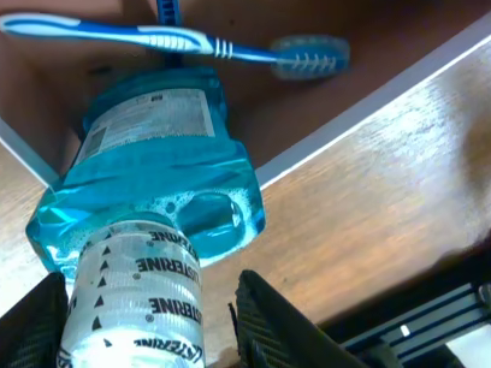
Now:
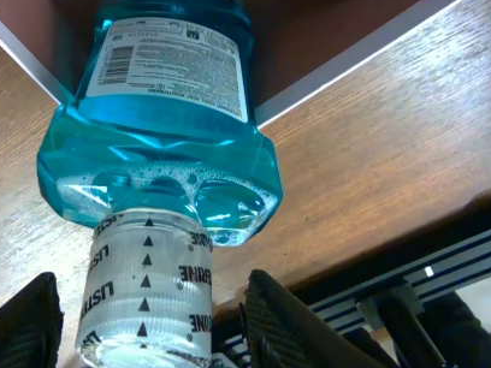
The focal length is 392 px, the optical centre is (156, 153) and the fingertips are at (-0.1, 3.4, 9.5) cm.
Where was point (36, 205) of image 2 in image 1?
[23, 270]
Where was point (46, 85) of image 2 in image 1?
[36, 170]
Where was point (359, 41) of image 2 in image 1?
[326, 123]
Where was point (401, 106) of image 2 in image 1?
[364, 175]
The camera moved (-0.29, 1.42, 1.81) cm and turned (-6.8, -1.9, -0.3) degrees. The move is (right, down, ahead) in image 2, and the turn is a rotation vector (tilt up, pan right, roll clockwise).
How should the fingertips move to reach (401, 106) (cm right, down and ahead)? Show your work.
Same point in image 1: (364, 175)
Lens distortion: small
Without the rotation = (364, 175) rotated by (6.8, 1.9, 0.3) degrees = (381, 130)
Shift in y = 130 − 106 = 24 px
Pixels from centre = 130 − 153 = -23 px
Depth = (focal length × move down − pixels from centre × move ahead) ÷ shift = (392 × 1.42 − (-23) × 1.81) ÷ 24 = (556.64 − (-41.63)) ÷ 24 = 598.27 ÷ 24 = 24.9 cm
Right of the camera ≈ 15.7 cm
Down from the camera ≈ -3.1 cm
Offset = (right, down, depth) − fingertips = (15.7, -3.1, 24.9) − (-0.1, 3.4, 9.5) = (15.8, -6.5, 15.4) cm
Between the fingers? no
